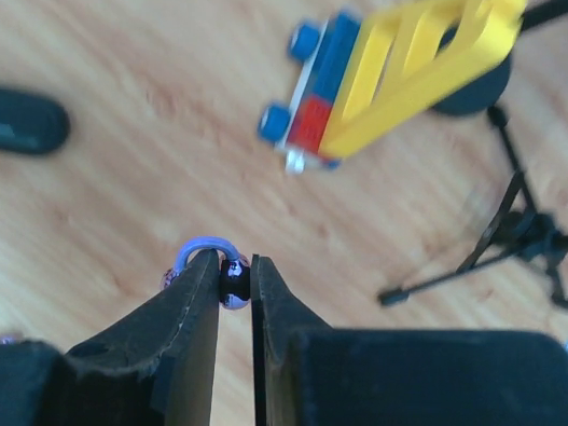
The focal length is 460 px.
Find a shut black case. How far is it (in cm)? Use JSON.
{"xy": [8, 120], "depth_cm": 25.9}
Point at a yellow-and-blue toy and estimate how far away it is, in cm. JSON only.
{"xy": [388, 76], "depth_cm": 24.3}
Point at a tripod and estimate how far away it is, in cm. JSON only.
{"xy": [512, 232], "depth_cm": 33.9}
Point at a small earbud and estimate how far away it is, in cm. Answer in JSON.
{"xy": [234, 282], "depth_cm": 13.8}
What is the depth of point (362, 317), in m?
0.359
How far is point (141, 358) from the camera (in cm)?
6.8
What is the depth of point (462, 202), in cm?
39.2
